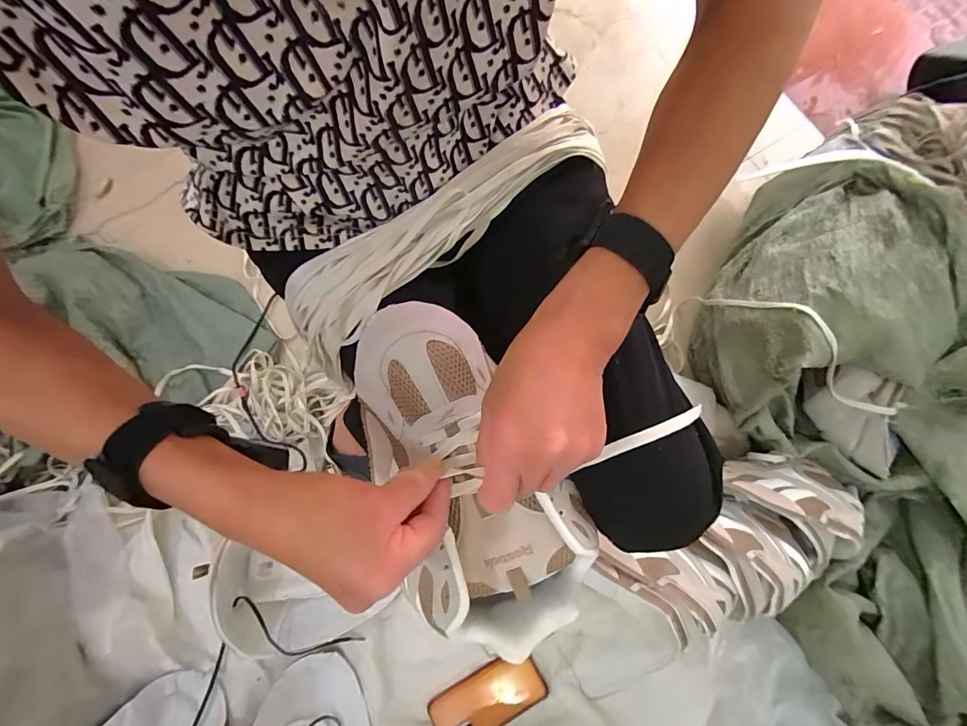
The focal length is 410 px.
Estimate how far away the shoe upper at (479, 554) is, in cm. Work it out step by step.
Edge pixels: (364, 324), (554, 632)
Real size: about 27.0 cm
Size in the image = sqrt((554 - 364)^2 + (632 - 324)^2) = 362 px
Depth = focal length * real size / size in the image = 410 * 27.0 / 362 = 30.6 cm
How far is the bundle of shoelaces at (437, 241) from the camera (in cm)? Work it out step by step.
Edge pixels: (301, 334), (582, 118)
Real size: about 30.7 cm
Size in the image = sqrt((582 - 301)^2 + (334 - 118)^2) = 354 px
Depth = focal length * real size / size in the image = 410 * 30.7 / 354 = 35.6 cm
